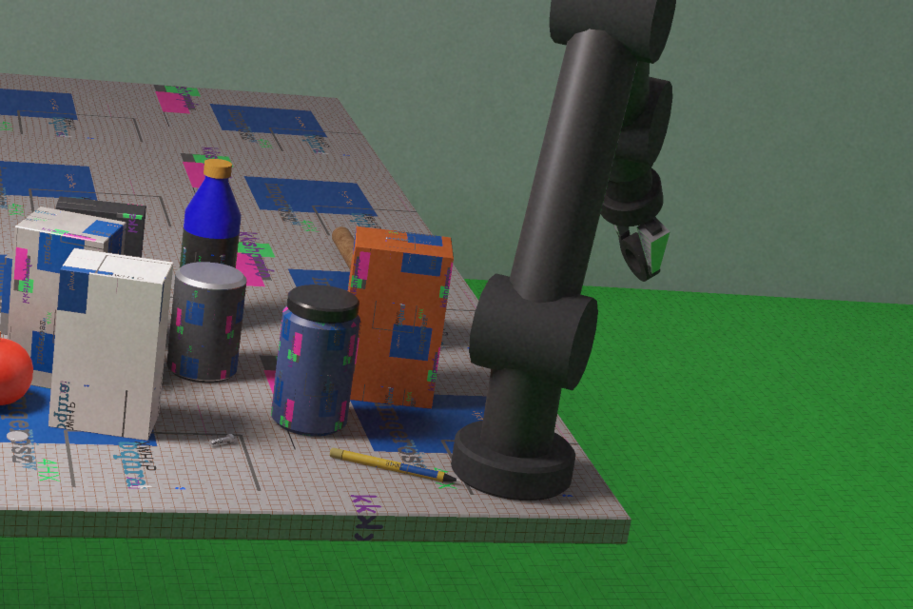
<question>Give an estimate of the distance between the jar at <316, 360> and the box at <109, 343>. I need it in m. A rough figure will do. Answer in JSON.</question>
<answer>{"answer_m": 0.2}</answer>
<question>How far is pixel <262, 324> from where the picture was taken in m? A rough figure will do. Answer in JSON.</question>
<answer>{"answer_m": 2.2}</answer>
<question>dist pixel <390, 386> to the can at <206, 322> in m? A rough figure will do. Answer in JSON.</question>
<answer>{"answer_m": 0.2}</answer>
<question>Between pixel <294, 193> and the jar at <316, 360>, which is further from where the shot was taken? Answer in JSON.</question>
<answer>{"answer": "pixel <294, 193>"}</answer>
